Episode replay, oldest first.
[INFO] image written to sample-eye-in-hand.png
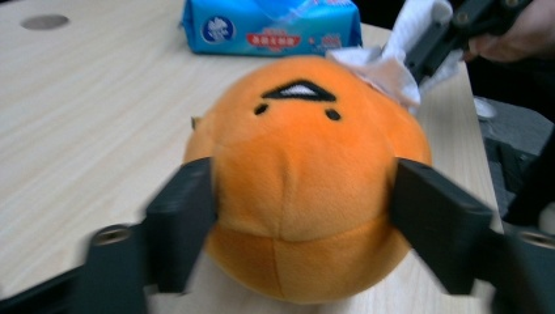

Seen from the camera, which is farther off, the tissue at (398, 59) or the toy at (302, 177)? the tissue
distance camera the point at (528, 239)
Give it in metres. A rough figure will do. 0.06 meters
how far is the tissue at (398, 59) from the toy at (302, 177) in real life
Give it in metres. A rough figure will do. 0.10 meters
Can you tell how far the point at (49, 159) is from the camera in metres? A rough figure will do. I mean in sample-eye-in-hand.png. 0.20 meters
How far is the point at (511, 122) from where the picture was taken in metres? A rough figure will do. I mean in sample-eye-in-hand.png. 1.47 meters
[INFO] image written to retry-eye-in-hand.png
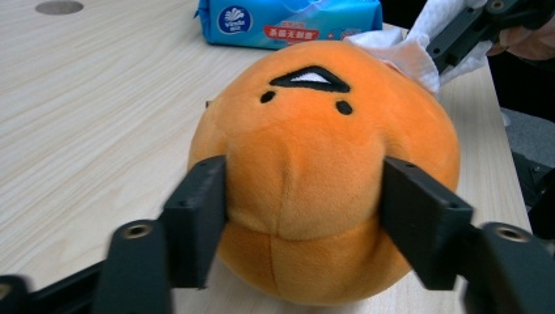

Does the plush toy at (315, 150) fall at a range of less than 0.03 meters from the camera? nope
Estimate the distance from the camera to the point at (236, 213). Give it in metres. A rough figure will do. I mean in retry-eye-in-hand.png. 0.09 meters
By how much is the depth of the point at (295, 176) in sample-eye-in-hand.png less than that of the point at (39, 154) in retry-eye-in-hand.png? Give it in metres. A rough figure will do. 0.11 meters
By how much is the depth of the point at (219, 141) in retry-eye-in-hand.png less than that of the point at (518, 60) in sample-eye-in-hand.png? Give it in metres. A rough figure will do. 0.15 meters
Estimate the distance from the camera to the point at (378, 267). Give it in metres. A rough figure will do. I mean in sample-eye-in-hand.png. 0.09 meters
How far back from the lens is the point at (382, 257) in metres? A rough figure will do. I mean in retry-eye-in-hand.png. 0.09 meters
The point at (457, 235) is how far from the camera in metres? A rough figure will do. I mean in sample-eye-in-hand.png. 0.07 meters
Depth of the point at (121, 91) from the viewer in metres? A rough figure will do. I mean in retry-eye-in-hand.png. 0.25 meters
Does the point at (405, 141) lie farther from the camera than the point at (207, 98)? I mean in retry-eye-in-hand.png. nope
